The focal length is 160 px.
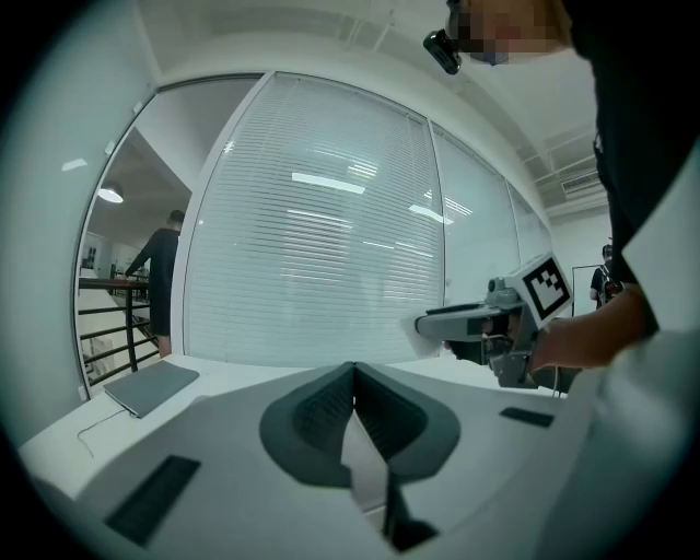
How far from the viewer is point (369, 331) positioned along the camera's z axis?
61.0 centimetres

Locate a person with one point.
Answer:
(164,279)

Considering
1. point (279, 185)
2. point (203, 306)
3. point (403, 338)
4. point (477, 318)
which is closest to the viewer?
point (477, 318)

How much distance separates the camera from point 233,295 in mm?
481

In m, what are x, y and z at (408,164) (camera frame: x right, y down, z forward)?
(0.303, -0.601, 0.735)

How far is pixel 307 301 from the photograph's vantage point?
0.554m

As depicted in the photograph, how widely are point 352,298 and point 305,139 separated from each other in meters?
0.716

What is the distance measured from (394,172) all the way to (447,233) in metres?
0.410

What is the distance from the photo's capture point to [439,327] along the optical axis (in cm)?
18.1

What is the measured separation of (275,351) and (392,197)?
77.9 centimetres

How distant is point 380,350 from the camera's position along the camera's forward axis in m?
0.618

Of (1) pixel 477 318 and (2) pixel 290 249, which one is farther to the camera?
(2) pixel 290 249

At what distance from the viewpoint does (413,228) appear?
70.5 centimetres

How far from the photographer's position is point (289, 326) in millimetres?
530

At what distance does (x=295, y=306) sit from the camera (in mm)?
541

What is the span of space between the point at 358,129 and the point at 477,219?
0.897 metres

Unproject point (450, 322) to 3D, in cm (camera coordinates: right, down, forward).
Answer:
(11.7, 5.0, 17.5)

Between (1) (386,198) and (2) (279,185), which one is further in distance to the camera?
(1) (386,198)
